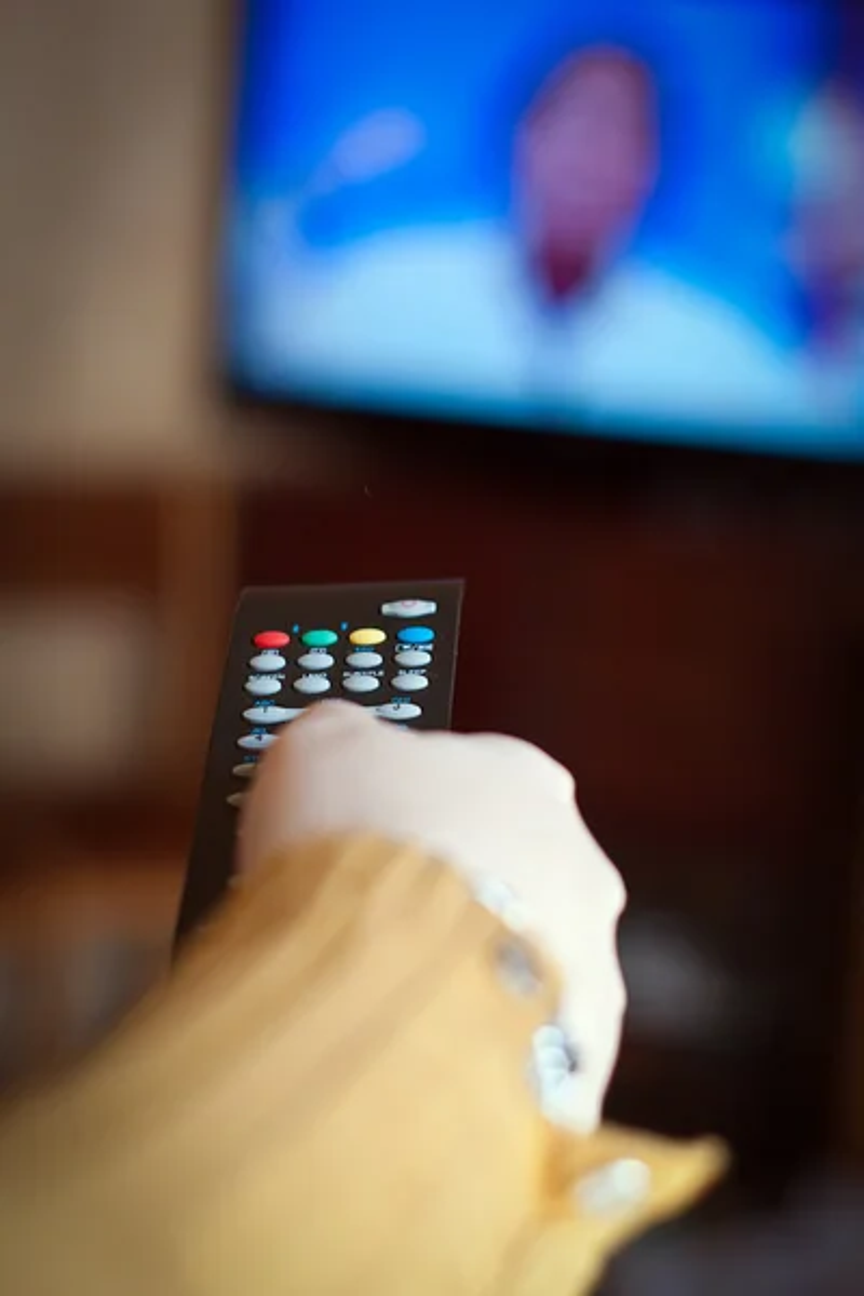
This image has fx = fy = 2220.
width (the black remote casing)	5 centimeters
range to the black remote casing	47 centimeters
